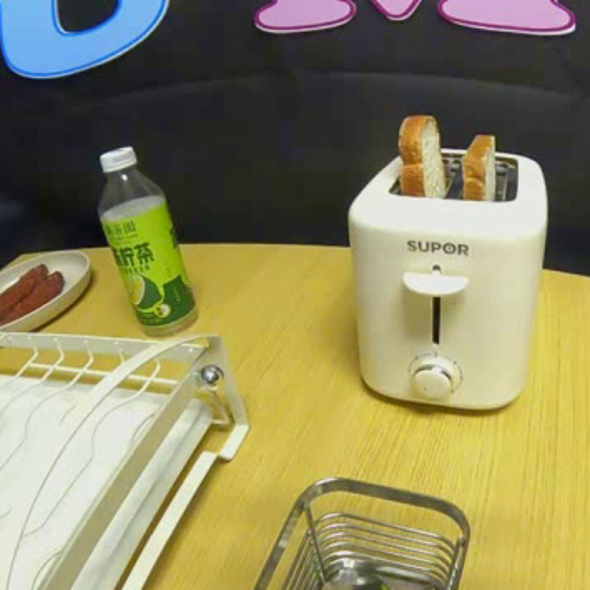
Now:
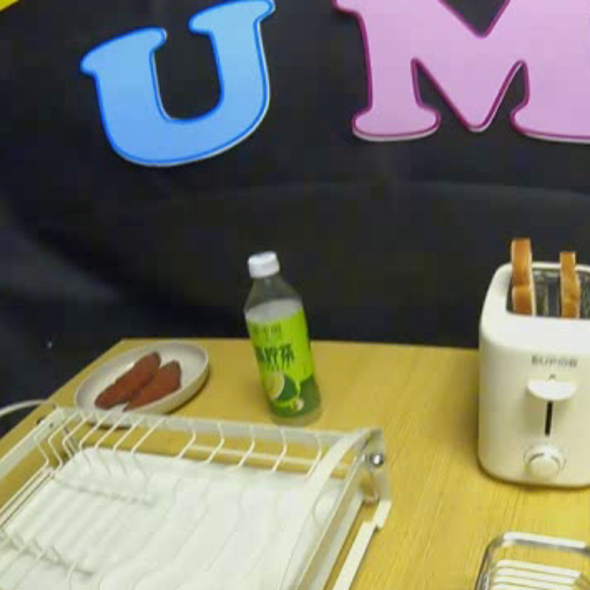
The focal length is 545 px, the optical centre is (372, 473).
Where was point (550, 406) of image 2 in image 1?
[437, 305]
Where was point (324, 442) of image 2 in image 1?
[158, 354]
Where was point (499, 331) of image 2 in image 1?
[372, 213]
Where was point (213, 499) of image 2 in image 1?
[40, 422]
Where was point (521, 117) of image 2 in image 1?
[449, 6]
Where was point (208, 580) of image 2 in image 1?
[32, 522]
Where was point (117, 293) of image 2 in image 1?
[19, 209]
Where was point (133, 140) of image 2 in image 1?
[27, 56]
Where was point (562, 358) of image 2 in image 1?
[448, 244]
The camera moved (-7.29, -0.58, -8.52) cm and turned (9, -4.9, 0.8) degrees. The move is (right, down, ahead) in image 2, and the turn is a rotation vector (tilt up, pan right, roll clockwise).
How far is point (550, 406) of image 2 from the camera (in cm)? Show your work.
Same point in image 1: (437, 305)
Lens distortion: too large to triangulate
Depth by eye ~ 40.2 cm
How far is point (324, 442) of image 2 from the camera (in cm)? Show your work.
Same point in image 1: (158, 354)
Lens distortion: too large to triangulate
Depth by eye ~ 43.4 cm
